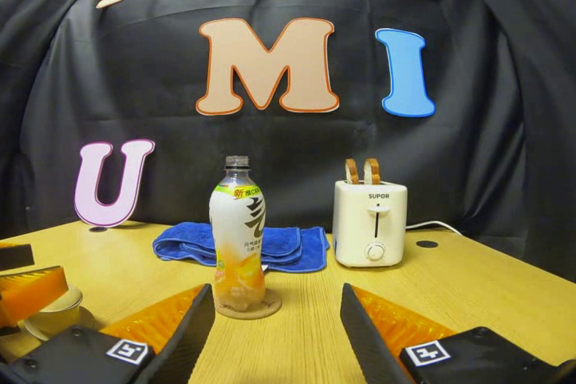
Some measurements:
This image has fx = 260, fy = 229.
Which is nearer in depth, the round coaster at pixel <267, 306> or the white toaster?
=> the round coaster
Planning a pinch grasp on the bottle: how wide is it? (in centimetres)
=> 5.4 centimetres
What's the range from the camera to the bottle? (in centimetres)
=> 25.2 centimetres
